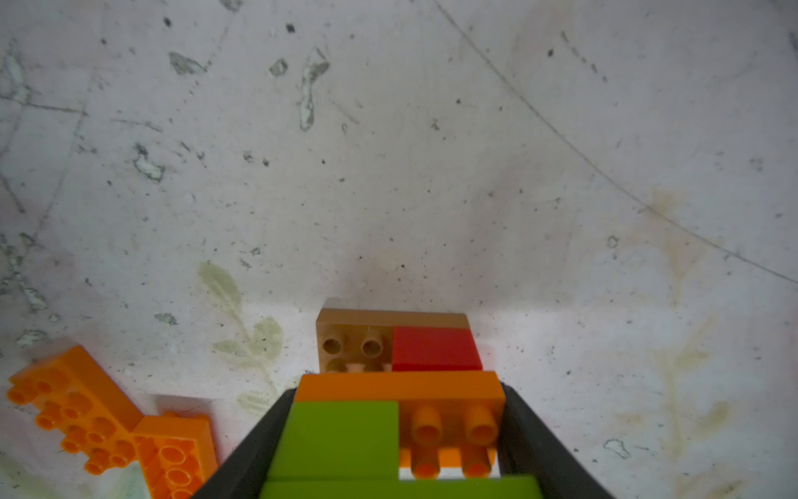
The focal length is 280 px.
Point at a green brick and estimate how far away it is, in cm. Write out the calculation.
Pixel: (339, 440)
Endpoints: (280, 441), (398, 440)
Size in the image = sqrt((398 - 280)^2 + (441 - 440)^2) = 118 px
Real size: about 3.1 cm
Depth = focal length * real size / size in the image = 280 * 3.1 / 118 = 7.4 cm
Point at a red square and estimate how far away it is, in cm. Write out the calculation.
Pixel: (428, 349)
Endpoints: (392, 348), (476, 348)
Size in the image = 476 - 392 = 84 px
Real size: about 3.1 cm
Depth = focal length * real size / size in the image = 280 * 3.1 / 84 = 10.3 cm
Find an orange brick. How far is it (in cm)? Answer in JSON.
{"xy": [173, 440], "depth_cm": 13.8}
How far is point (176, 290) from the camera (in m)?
0.121
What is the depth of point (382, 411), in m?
0.080
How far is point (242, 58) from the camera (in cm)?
9.1
